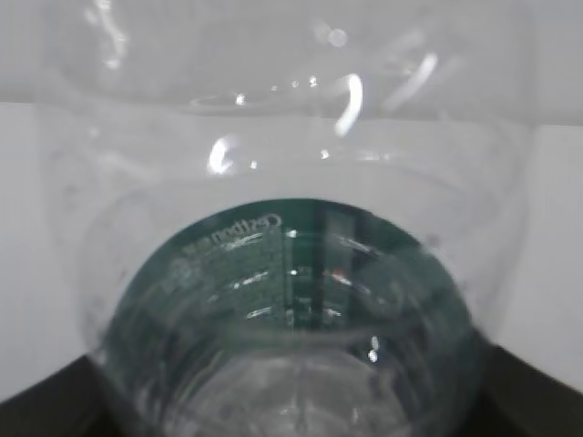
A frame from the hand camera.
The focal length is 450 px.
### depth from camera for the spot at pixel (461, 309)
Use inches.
7.2

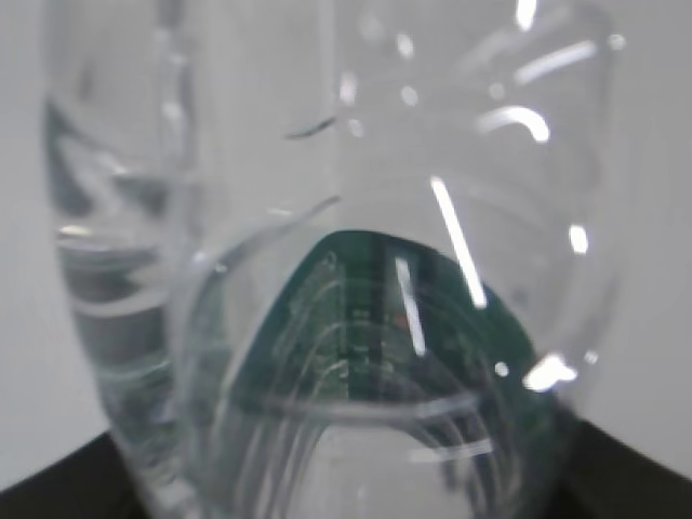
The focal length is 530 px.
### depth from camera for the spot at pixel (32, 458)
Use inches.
6.2

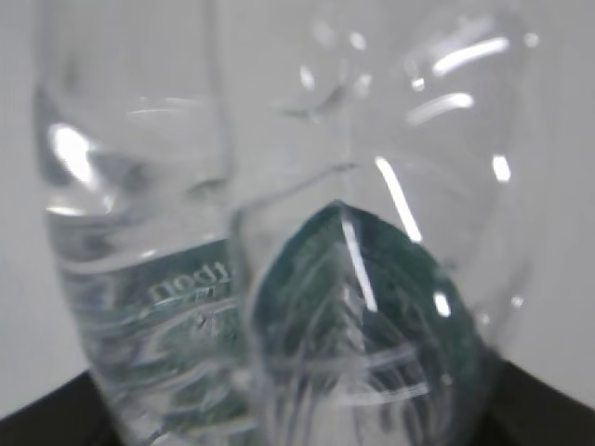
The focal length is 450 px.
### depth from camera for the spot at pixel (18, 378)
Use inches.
5.4

